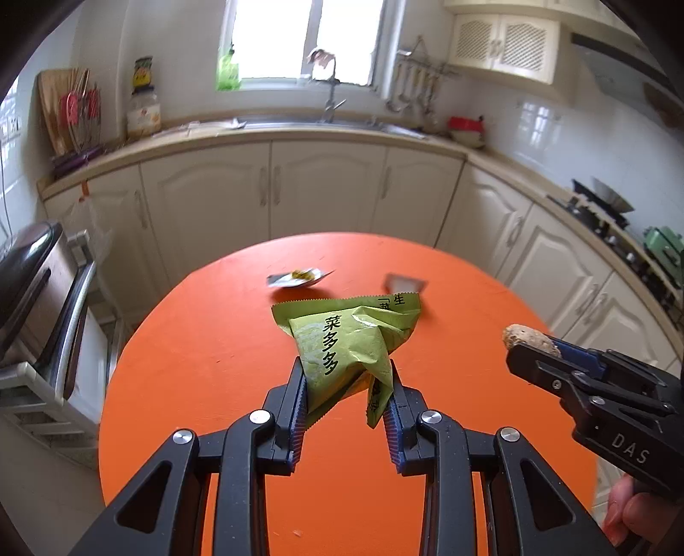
small torn silver-and-yellow wrapper position in the image: (299, 277)
round orange tabletop (x, y): (205, 342)
direct distance point (525, 401)–point (254, 127): 94.0 cm.
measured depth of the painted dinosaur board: Not in this picture.
